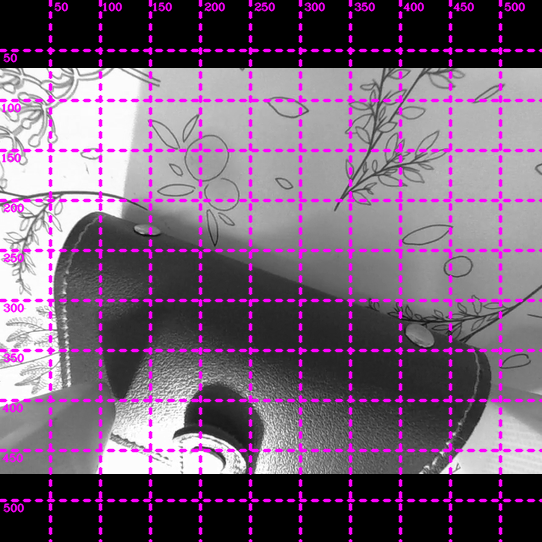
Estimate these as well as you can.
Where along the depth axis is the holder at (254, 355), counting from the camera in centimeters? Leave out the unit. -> 7.4
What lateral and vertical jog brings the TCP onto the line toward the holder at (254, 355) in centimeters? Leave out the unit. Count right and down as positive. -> (-0.6, -2.3)
